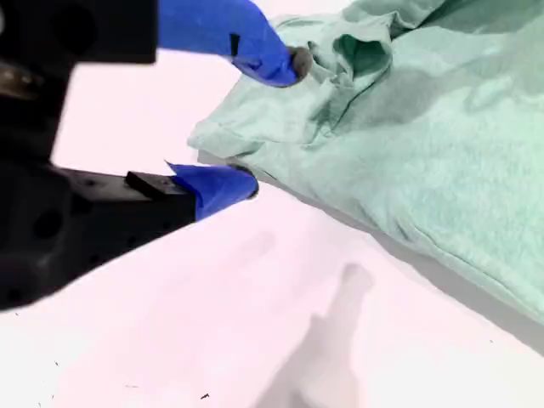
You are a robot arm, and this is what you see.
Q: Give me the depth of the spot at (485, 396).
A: 124 mm
